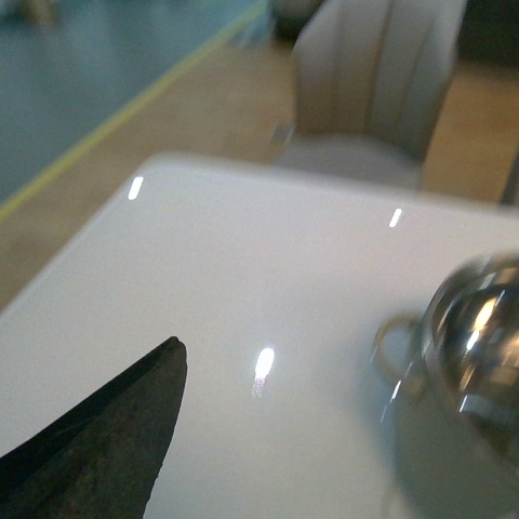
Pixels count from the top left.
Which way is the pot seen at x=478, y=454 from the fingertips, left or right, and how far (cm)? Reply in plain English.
The left/right gap between the gripper fingers and the pot seen at x=478, y=454 measures 9.3 centimeters to the right.
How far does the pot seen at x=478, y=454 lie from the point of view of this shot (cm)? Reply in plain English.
The estimated depth of the pot seen at x=478, y=454 from the camera is 27.8 centimeters.
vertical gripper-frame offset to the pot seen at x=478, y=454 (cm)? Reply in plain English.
On the wrist cam picture, the pot seen at x=478, y=454 is away from where the fingers aim, vertically, by 17.6 centimeters down.
